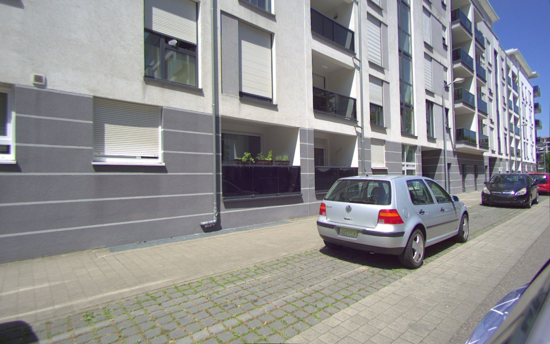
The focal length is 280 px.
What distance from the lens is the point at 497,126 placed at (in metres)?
28.7

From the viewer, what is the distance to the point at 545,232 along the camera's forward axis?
6887mm

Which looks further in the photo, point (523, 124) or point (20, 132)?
point (523, 124)

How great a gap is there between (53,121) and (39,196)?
1362mm

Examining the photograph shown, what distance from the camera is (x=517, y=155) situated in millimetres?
35152

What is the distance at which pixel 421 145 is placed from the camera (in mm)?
19682

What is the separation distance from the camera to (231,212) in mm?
7784

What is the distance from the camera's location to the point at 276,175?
906 cm

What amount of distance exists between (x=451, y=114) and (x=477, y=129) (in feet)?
14.0

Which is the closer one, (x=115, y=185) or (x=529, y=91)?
(x=115, y=185)

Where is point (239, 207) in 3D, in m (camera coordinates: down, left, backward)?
(1.04, 0.90, -7.97)

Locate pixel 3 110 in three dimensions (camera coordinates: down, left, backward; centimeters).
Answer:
(-101, 481, -511)

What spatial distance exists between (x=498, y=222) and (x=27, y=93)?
38.6ft

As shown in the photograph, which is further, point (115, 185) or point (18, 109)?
point (115, 185)

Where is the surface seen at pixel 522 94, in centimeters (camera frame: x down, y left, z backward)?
(-972, -3425, -3881)

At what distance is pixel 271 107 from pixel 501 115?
33.7 metres

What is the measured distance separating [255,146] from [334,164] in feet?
12.5

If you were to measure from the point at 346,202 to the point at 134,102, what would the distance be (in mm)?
5044

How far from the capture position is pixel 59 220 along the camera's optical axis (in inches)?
210

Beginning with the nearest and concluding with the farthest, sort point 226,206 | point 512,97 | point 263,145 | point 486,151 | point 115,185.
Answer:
point 115,185, point 226,206, point 263,145, point 486,151, point 512,97

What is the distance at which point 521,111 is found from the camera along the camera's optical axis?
3839 cm

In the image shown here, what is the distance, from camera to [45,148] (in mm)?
5224

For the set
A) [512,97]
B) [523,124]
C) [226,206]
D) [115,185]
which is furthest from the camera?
[523,124]
